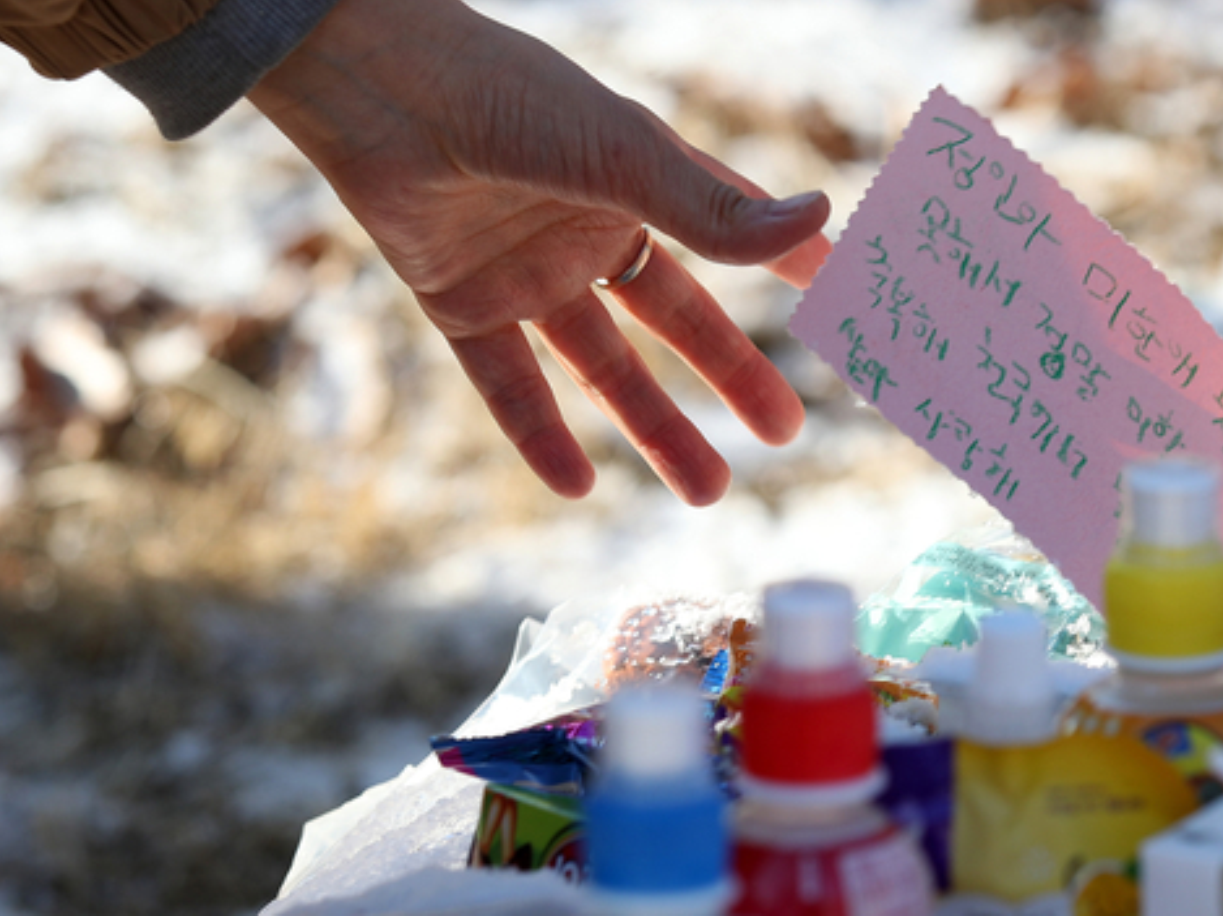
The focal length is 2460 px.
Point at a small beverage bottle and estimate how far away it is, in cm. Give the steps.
Pixel: (1164, 677)
Edge pixels: (1122, 901), (1190, 463)
Apparent size = √((1190 − 1122)² + (901 − 463)²) = 443 px
Physical size ≈ 10.9 cm
Depth = focal length × physical size / apparent size = 2460 × 10.9 / 443 = 60.5 cm
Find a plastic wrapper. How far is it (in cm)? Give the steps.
Pixel: (973, 596)
Edge pixels: (861, 606), (1083, 596)
Apparent size = √((1083 − 861)² + (606 − 596)²) = 222 px
Physical size ≈ 7.6 cm
Depth = focal length × physical size / apparent size = 2460 × 7.6 / 222 = 84.2 cm
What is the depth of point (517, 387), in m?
0.98
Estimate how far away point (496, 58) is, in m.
0.87
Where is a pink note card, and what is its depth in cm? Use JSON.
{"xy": [1041, 351], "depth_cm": 79.2}
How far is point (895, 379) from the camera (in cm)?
78.4
